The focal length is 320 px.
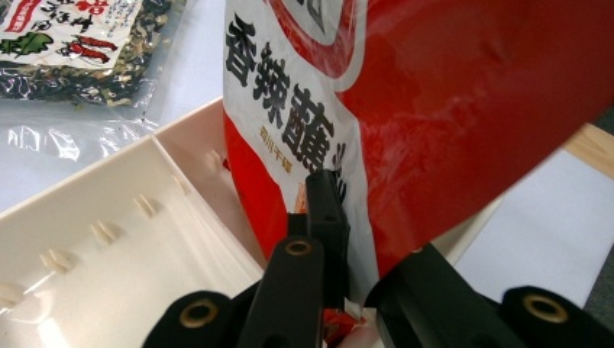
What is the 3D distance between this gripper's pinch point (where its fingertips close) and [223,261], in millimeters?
101

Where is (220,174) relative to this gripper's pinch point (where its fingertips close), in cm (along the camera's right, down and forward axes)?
(-6.6, -0.6, 9.8)

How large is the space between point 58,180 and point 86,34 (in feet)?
0.43

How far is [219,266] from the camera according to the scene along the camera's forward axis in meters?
0.18

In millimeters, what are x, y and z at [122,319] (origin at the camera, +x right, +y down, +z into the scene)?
(-96, 76, 162)

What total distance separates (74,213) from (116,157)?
36 millimetres

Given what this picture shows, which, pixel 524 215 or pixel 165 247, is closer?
pixel 165 247

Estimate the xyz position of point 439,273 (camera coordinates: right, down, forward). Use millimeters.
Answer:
(26, 20, 62)

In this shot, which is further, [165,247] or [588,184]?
[588,184]

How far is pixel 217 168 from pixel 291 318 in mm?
170

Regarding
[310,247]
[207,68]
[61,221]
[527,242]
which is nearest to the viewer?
[310,247]

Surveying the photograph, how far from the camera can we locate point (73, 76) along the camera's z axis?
0.770ft

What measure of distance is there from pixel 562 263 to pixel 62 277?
0.30m

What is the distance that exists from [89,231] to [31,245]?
0.081 feet

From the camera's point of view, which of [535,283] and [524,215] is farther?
[524,215]

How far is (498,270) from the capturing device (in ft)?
0.64

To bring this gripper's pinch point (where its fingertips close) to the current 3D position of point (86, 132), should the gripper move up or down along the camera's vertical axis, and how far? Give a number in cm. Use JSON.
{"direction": "up", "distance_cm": 3.6}

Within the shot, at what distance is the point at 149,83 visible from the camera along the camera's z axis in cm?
24.0

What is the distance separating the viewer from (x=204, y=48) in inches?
11.09

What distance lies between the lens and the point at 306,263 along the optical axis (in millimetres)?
66

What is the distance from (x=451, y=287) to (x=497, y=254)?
0.17 meters

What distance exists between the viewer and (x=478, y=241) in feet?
0.67

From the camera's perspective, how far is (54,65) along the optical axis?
23.8 centimetres

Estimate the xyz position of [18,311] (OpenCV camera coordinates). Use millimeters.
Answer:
(-147, 70, 160)

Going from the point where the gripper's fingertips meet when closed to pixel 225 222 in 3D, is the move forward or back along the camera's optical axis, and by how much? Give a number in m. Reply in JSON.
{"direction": "forward", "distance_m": 0.082}

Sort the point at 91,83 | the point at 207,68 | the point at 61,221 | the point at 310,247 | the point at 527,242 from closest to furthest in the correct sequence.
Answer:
the point at 310,247 → the point at 61,221 → the point at 527,242 → the point at 91,83 → the point at 207,68

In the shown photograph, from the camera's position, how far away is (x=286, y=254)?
0.228 ft
